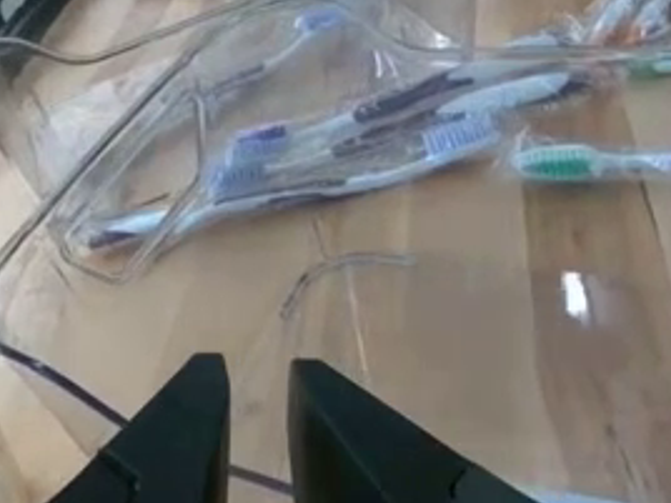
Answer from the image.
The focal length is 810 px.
(1) How much depth separates the surface at (x=161, y=441) from the surface at (x=131, y=38) in millimetres? Digits only.
Solution: 471
(2) distance camera the surface at (x=446, y=66)
Answer in millimetres. Digits only.
Solution: 406
(3) Estimate the distance from the camera to the surface at (x=557, y=286). Answer in millimetres. Digits only.
Solution: 304
(4) Estimate how far from the lens the surface at (x=111, y=56) is. Answer in millimetres. Digits only.
Solution: 532
(5) Going by depth from the camera, is the surface at (x=381, y=221) the nearer one relative to the surface at (x=279, y=451)? Write 1 for yes and 0 for no.
Solution: 0
